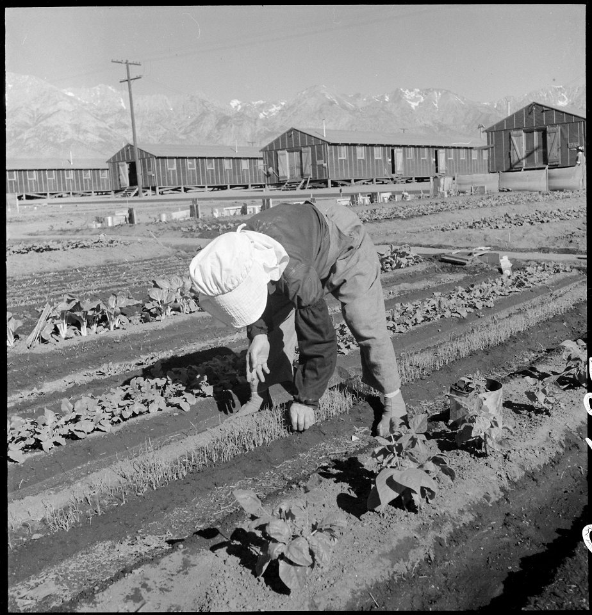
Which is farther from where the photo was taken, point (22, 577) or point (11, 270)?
point (11, 270)

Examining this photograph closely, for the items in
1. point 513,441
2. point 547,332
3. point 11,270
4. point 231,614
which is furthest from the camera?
point 11,270

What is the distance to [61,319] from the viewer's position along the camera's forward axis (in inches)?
262

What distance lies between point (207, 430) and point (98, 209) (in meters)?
23.9

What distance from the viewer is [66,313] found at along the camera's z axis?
21.9ft

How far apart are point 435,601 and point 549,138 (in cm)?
3022

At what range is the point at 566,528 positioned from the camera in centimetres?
321

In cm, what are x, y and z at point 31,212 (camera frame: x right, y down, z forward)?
(-1127, -406, 2778)

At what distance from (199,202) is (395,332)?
70.8ft

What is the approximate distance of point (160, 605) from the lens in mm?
2502

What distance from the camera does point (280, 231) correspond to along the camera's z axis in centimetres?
333

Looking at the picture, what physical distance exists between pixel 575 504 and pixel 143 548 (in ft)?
7.21

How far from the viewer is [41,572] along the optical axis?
2.84 metres

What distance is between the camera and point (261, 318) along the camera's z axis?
401 cm

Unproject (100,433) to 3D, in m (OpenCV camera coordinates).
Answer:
(-1.24, 0.80, 4.16)

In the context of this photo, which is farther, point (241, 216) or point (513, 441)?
point (241, 216)

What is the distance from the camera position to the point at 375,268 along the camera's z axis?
3926 millimetres

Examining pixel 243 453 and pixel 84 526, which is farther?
pixel 243 453

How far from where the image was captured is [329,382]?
16.0 ft

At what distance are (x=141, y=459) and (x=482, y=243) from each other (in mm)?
11875

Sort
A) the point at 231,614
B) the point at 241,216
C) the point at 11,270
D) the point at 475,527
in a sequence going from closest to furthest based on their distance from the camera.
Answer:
the point at 231,614, the point at 475,527, the point at 11,270, the point at 241,216

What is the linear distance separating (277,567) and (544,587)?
3.69ft

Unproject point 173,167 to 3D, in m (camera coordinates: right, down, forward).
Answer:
(-6.20, -7.12, 33.12)
